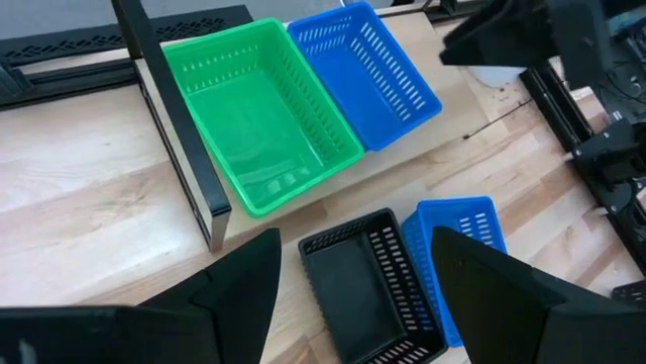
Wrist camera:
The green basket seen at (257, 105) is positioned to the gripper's left.
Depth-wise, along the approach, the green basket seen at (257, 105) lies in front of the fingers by 242 millimeters.
